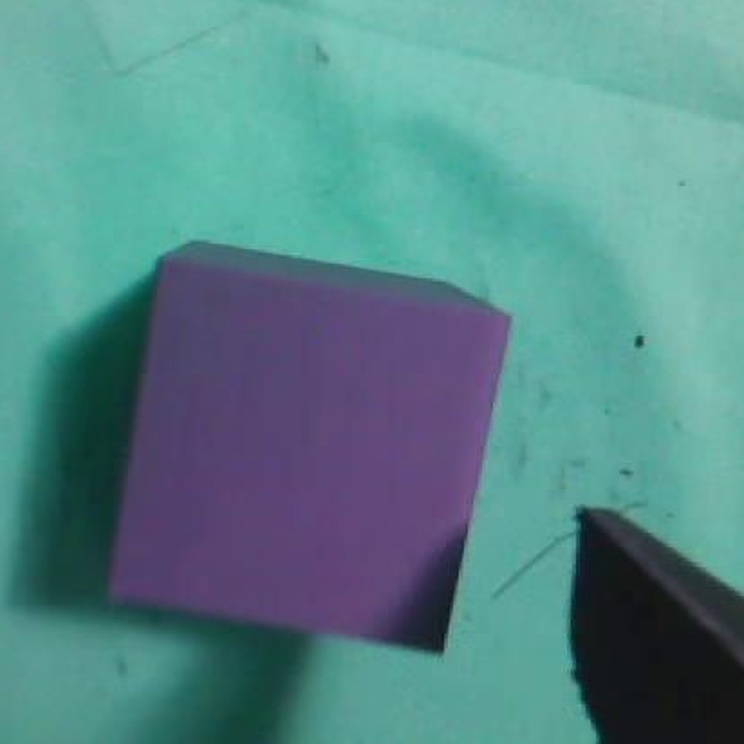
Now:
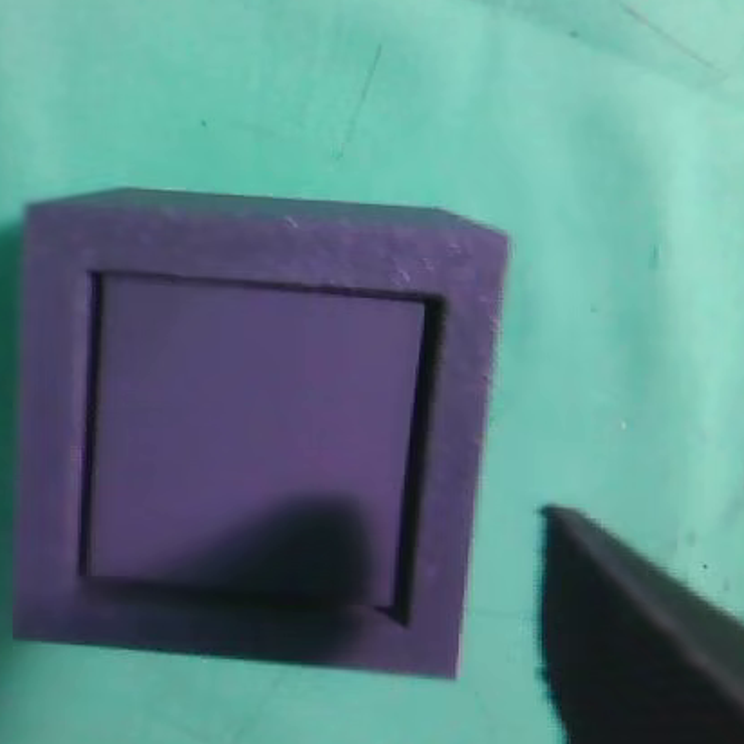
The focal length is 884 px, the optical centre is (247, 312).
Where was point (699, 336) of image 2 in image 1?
[50, 217]
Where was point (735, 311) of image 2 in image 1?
[80, 181]
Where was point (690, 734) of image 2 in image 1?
on the gripper
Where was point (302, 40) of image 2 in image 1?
out of view
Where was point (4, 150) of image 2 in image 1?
out of view
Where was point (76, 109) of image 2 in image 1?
out of view
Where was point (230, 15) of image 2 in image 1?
out of view
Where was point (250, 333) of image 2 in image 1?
out of view
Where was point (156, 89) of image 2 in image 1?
out of view
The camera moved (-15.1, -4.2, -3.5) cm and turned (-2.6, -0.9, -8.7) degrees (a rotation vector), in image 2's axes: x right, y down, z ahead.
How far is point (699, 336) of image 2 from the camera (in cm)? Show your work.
In image 1: (50, 217)
Lens distortion: small
With the camera's turn undone = (50, 217) rotated by (2.6, 0.9, 8.7) degrees = (83, 149)
Parallax in x = 83 - 699 = -616 px
Pixels from centre = 83 - 247 = -164 px
Depth = (focal length * move right - pixels from centre * move ahead) / parallax = (884 * (-15.1) - (-164) * (-3.5)) / (-616) = (-13348.4 - 574) / (-616) = -13922.4 / (-616) = 22.6 cm
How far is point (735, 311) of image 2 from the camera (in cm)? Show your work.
In image 1: (80, 181)
Lens distortion: small
With the camera's turn undone = (80, 181) rotated by (2.6, 0.9, 8.7) degrees = (118, 117)
Parallax in x = 118 - 735 = -617 px
Pixels from centre = 118 - 247 = -129 px
Depth = (focal length * move right - pixels from centre * move ahead) / parallax = (884 * (-15.1) - (-129) * (-3.5)) / (-617) = (-13348.4 - 451.5) / (-617) = -13799.9 / (-617) = 22.4 cm
